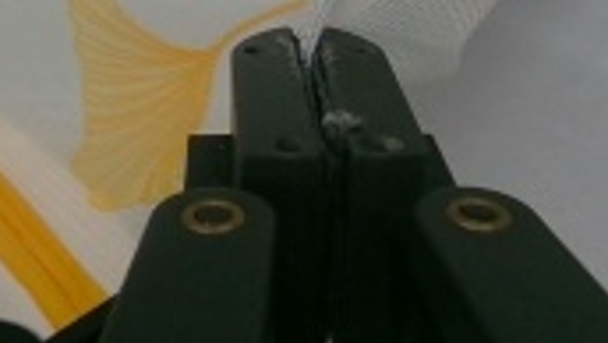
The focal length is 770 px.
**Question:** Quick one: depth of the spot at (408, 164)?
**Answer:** approximately 0.078 meters

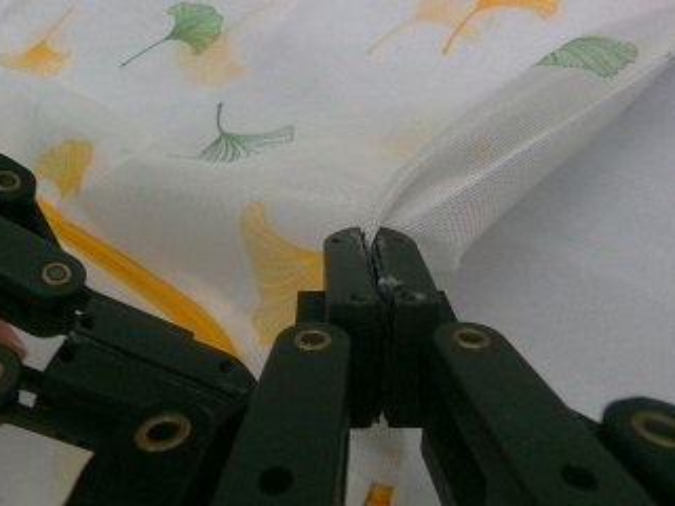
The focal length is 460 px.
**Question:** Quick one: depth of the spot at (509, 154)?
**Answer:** approximately 0.124 meters

